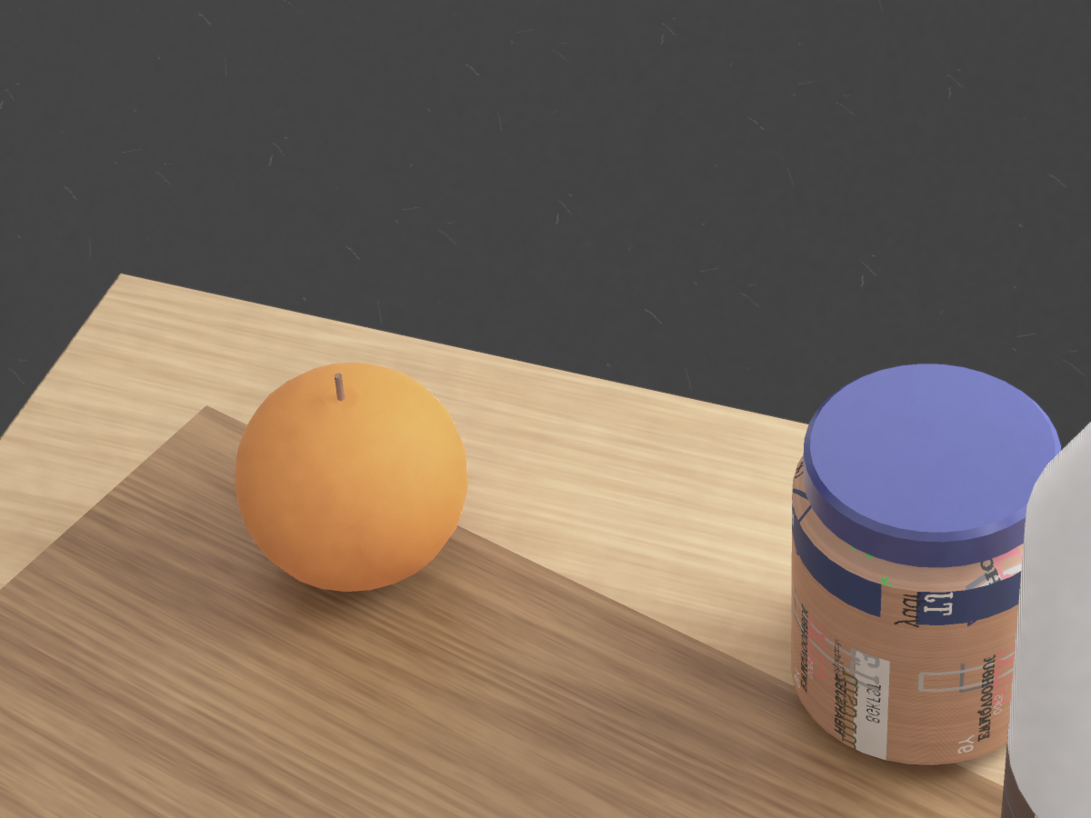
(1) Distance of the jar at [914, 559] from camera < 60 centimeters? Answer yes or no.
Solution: No
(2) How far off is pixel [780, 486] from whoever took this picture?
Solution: 105.4 centimeters
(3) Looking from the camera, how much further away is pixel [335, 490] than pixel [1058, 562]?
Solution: 28.6 centimeters
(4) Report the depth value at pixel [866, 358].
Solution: 242.2 centimeters
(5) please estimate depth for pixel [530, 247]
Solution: 254.6 centimeters
